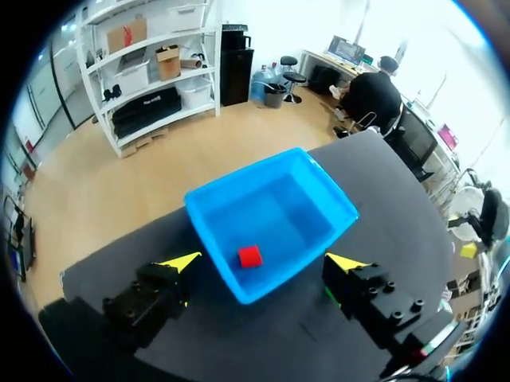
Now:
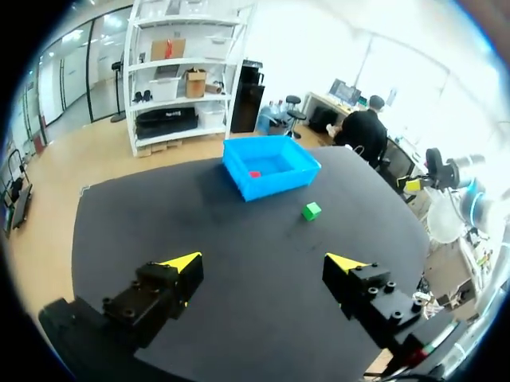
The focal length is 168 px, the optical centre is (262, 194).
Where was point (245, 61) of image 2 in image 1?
[225, 26]
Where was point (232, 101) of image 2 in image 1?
[217, 73]
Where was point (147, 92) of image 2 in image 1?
[117, 87]
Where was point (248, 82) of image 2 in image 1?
[233, 48]
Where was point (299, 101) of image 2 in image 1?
[295, 62]
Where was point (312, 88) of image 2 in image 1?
[309, 47]
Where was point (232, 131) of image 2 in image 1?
[223, 105]
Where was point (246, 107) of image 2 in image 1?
[235, 76]
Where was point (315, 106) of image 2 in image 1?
[314, 65]
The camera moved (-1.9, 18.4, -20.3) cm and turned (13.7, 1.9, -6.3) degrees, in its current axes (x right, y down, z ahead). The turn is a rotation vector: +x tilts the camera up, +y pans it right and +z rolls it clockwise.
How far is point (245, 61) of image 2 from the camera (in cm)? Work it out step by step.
Same point in image 1: (225, 26)
Lens distortion: too large to triangulate
Estimated depth ≈ 155.1 cm
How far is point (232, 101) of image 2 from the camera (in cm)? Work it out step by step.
Same point in image 1: (217, 73)
Lens distortion: too large to triangulate
Estimated depth ≈ 161.9 cm
